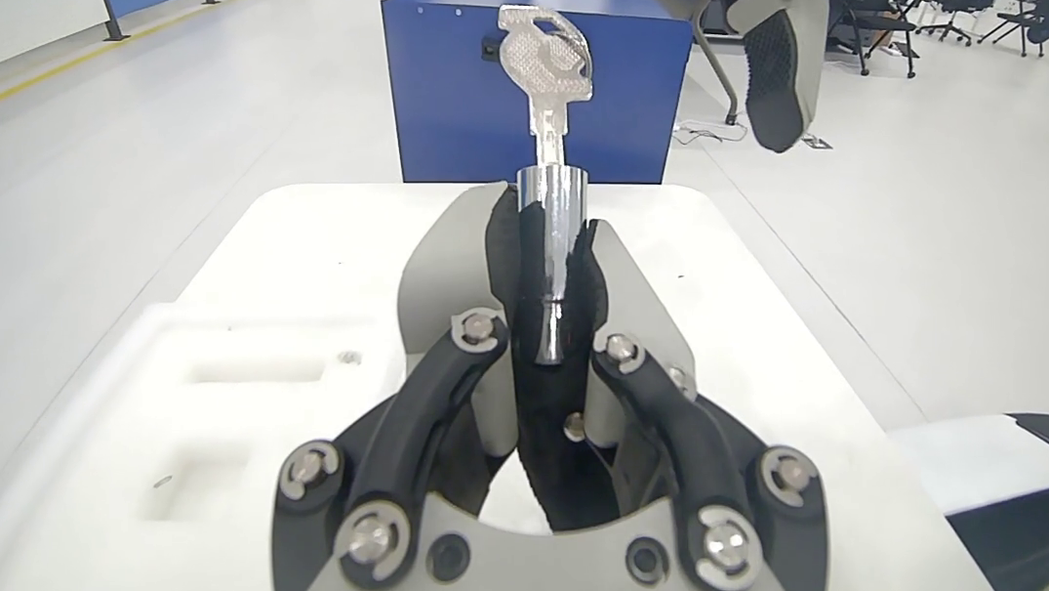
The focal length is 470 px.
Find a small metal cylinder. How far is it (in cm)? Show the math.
Position in the image: (549, 194)
Edge pixels: (549, 364), (552, 165)
Apparent size = √((552 − 549)² + (364 − 165)²) = 199 px
Physical size ≈ 5.0 cm
Depth = focal length × physical size ÷ apparent size = 470 × 5.0 ÷ 199 = 11.8 cm
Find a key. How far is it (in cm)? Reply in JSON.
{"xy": [549, 62], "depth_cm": 13.2}
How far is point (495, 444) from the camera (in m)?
0.095
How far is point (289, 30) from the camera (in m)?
3.646
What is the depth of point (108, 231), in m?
1.467
